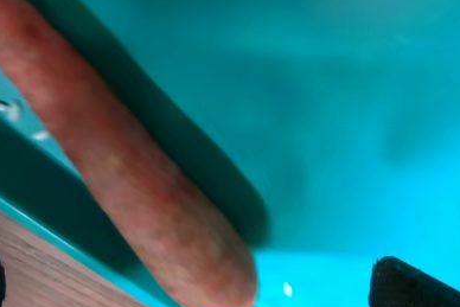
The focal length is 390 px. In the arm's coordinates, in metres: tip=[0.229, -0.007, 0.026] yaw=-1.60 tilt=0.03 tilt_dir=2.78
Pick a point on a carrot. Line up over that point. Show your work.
Carrot: pixel (178, 231)
Where the gripper would land: (185, 239)
Error right in the image ≈ -0.002 m
Error up in the image ≈ 0.002 m
Image right, in the arm's axes = (cos(yaw), sin(yaw)) = (cos(-1.60), sin(-1.60)) = (-0.029, -1.000)
Image up, in the arm's axes = (-sin(yaw), cos(yaw)) = (1.000, -0.029)
Move = error right × image right + error up × image up = -0.002 × (-0.029, -1.000) + 0.002 × (1.000, -0.029) = (0.002, 0.002) m
Target = tip + move = (0.229, -0.007) + (0.002, 0.002) = (0.231, -0.005) m
Length of the move = √(0.002² + 0.002²) = 0.003 m
Lined up before the move (within 0.02 m)? 0.003 < 0.02, so yes
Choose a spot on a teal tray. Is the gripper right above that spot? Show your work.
Teal tray: pixel (331, 56)
Where the gripper would land: (185, 239)
Error right in the image ≈ 0.038 m
Error up in the image ≈ 0.045 m
Image right, in the arm's axes = (cos(yaw), sin(yaw)) = (cos(-1.60), sin(-1.60)) = (-0.029, -1.000)
Image up, in the arm's axes = (-sin(yaw), cos(yaw)) = (1.000, -0.029)
Move = error right × image right + error up × image up = 0.038 × (-0.029, -1.000) + 0.045 × (1.000, -0.029) = (0.044, -0.039) m
Target = tip + move = (0.229, -0.007) + (0.044, -0.039) = (0.273, -0.046) m
Length of the move = √(0.044² + (-0.039)²) = 0.059 m
Lined up (within 0.02 m)? 0.059 ≥ 0.02, so no
